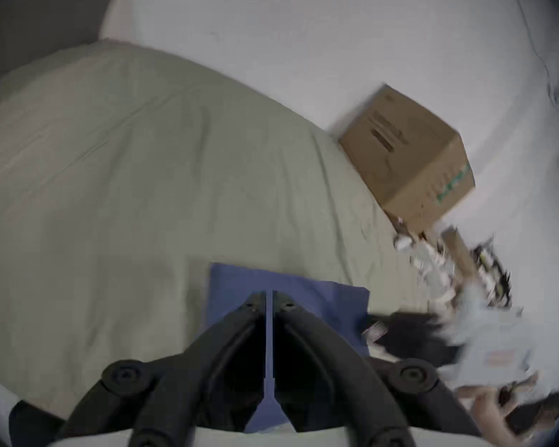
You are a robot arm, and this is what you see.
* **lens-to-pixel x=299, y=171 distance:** 0.52 m.
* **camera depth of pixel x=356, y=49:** 0.76 m.
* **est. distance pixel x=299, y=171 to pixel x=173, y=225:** 0.37 m.
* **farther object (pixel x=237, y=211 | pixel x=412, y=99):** Pixel x=412, y=99.
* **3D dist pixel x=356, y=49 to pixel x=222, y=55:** 0.70 m.
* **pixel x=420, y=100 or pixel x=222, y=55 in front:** Pixel x=222, y=55.
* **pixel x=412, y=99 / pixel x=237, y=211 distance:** 1.43 m.
